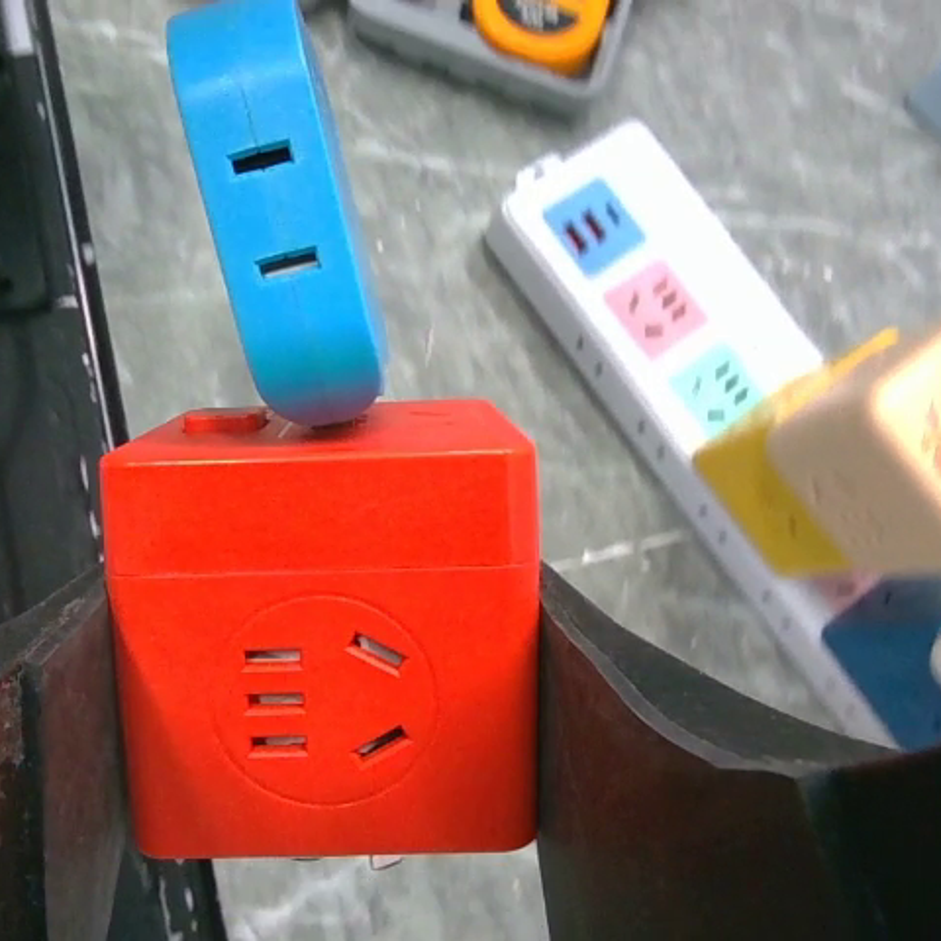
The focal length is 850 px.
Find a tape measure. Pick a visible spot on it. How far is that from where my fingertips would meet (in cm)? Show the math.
Where the fingertips would meet: pixel (337, 573), depth: about 14.9 cm
Tape measure: pixel (259, 128), depth: about 10.2 cm
Forward = object depth - fingertip depth = 10.2 - 14.9 = -4.7 cm
Right of the fingertips: about -0.8 cm
Down from the fingertips: about -5.9 cm
Total distance = sqrt(forward^2 + right^2 + down^2) = sqrt((-4.7)^2 + (-0.8)^2 + (-5.9)^2) = 7.6 cm
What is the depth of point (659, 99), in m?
0.40
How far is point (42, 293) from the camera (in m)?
0.34
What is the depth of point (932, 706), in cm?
28.7
